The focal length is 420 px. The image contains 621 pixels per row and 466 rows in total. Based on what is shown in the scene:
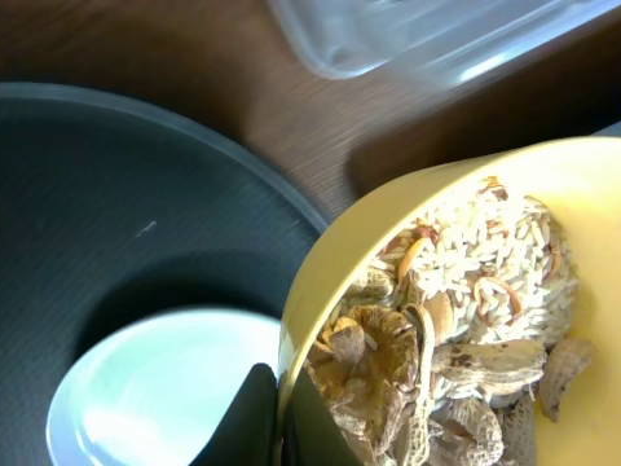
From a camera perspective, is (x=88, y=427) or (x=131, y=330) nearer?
(x=131, y=330)

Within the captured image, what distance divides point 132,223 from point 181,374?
0.102 meters

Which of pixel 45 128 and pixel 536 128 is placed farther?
pixel 536 128

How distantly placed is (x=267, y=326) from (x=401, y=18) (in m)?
0.177

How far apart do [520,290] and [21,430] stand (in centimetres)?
29.4

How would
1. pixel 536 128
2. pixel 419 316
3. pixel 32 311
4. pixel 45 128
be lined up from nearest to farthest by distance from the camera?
pixel 419 316 < pixel 45 128 < pixel 32 311 < pixel 536 128

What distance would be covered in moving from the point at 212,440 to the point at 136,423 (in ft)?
0.800

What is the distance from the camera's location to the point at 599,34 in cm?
23.3

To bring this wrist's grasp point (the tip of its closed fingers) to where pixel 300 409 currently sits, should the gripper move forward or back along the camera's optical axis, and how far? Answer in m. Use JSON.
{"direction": "back", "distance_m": 0.024}

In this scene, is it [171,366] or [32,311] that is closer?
[32,311]

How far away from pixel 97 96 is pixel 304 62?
10.0 cm

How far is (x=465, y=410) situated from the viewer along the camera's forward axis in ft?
0.430

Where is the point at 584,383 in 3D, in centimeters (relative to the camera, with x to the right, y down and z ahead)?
(8.3, 4.6, 13.3)

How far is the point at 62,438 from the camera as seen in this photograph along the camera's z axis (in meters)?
0.241

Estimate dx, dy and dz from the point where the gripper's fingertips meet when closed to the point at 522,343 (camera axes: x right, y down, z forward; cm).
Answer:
(7.3, 0.0, 4.0)

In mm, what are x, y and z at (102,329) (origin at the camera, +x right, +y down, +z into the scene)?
(-121, 56, 235)

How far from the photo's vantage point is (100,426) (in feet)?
0.842

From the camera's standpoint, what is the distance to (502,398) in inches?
5.31

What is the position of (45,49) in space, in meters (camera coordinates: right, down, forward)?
(-0.120, -0.083, 0.180)

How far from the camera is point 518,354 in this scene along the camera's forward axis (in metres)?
0.133

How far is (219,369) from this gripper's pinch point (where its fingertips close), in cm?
17.9

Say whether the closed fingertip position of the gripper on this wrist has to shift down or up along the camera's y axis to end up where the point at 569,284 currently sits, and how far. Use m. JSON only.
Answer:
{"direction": "up", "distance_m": 0.019}

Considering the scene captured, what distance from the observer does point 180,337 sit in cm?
23.9

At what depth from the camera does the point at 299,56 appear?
206mm

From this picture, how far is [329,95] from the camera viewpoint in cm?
21.6

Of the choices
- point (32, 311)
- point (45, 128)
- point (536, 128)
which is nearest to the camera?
point (45, 128)

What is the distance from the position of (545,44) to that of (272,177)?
0.525ft
